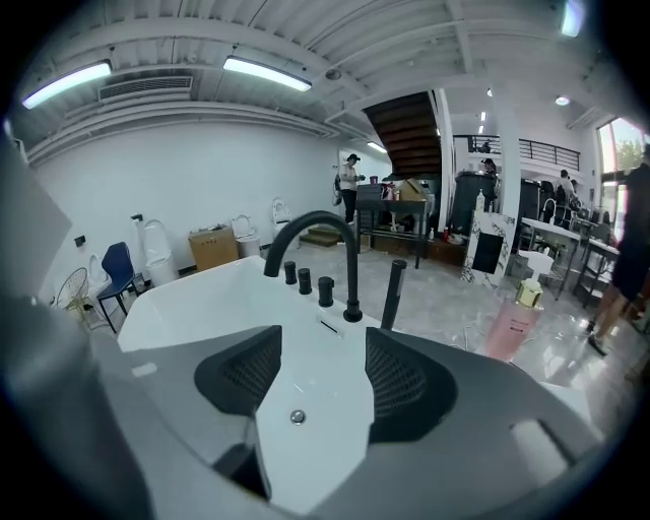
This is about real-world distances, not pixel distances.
How far would I have to move to get from the spot at <333, 326> to the spot at <228, 171> in a straight line? A rough figure will do. 3.1 metres.
Compute the depth of the spot at <278, 384> in camera coordinates. A rough figure will do. 0.6 metres.
Length of the straight line joining the spot at <201, 180> and the spot at <319, 368>? A rough figure will do. 3.0 metres.
